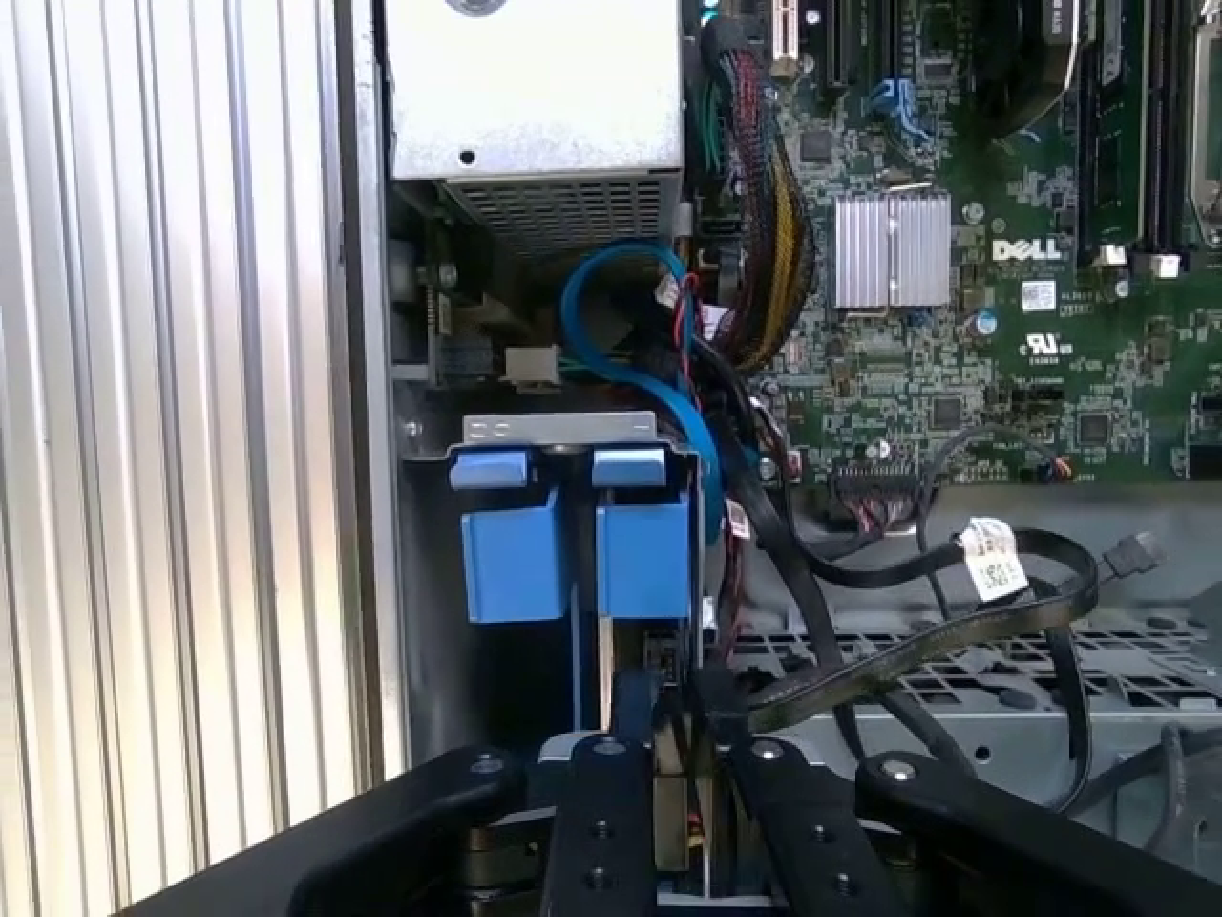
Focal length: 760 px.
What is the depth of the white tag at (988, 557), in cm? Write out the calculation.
True size ≈ 1.4 cm
Edges: (965, 565), (1016, 550)
Size in pixels = sqrt((1016 - 965)^2 + (565 - 550)^2) = 53 px
Distance = focal length * true size / size in pixels = 760 * 1.4 / 53 = 20.1 cm
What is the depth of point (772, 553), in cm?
20.3
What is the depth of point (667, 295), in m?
0.23
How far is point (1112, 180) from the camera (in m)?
0.27
